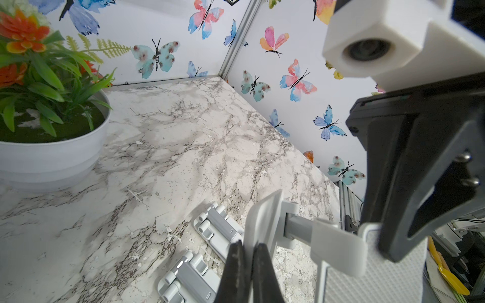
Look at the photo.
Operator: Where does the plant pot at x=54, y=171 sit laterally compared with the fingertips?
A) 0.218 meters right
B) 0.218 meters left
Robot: B)
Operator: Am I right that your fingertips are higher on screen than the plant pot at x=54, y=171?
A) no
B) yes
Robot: A)
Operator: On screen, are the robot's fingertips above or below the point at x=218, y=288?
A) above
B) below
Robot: A)
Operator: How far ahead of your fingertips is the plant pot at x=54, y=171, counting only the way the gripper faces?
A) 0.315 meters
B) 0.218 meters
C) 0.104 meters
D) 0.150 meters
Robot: C)
